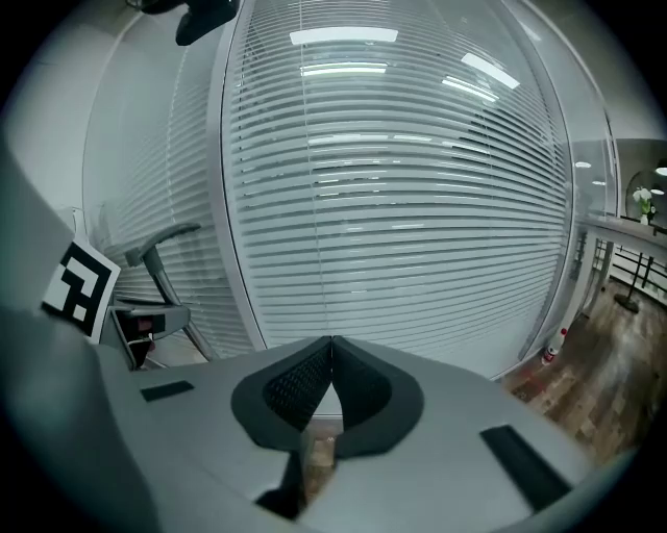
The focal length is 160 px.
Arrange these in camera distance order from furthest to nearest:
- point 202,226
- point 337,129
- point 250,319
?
1. point 250,319
2. point 202,226
3. point 337,129

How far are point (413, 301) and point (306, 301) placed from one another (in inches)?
9.10

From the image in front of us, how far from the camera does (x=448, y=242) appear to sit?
276 mm

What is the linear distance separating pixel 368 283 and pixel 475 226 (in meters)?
0.262

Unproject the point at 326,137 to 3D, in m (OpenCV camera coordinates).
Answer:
(-0.013, -0.206, 0.217)

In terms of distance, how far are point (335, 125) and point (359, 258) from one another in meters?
0.237

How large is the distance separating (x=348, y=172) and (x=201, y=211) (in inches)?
11.65

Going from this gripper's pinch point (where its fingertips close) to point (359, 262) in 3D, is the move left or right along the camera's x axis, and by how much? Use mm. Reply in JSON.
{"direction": "right", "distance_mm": 52}

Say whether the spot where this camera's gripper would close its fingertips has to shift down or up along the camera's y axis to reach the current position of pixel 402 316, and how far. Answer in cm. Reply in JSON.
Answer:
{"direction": "down", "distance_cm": 7.1}

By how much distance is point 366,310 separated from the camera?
0.329m

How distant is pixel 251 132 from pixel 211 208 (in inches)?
6.35

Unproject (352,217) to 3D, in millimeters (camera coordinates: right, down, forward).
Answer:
(31, -80, 263)

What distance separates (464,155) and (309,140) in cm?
28.9

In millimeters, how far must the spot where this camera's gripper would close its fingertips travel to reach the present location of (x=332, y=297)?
211

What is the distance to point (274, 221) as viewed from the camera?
10.48 inches

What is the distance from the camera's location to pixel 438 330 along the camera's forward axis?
354 millimetres

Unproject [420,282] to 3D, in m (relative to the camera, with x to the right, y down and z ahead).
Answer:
(0.181, 0.041, 0.307)

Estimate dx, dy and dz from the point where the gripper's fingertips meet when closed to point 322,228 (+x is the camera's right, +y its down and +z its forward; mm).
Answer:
(-14, -114, 165)

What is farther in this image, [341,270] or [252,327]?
[252,327]

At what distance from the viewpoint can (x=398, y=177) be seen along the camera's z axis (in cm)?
23.8

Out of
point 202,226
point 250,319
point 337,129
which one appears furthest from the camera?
point 250,319

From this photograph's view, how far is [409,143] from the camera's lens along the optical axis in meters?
0.216

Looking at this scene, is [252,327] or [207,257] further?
[252,327]

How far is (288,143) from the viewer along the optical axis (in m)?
0.219

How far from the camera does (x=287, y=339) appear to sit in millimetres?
358

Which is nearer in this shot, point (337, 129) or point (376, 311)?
point (337, 129)

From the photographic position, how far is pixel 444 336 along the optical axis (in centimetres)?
36.4
